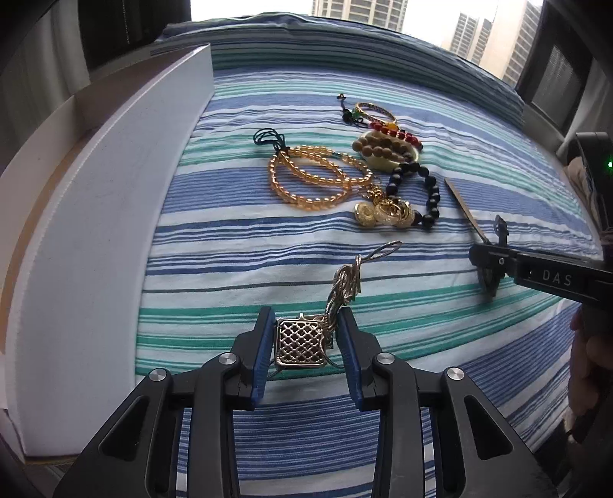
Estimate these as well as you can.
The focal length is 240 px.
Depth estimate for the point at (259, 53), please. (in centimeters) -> It's 39.3 centimeters away.
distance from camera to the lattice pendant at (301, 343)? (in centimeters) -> It's 11.3 centimeters away.
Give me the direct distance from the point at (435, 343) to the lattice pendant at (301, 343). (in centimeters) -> That's roughly 10.1 centimeters.
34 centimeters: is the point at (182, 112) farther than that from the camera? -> no
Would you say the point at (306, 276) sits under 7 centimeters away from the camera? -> no
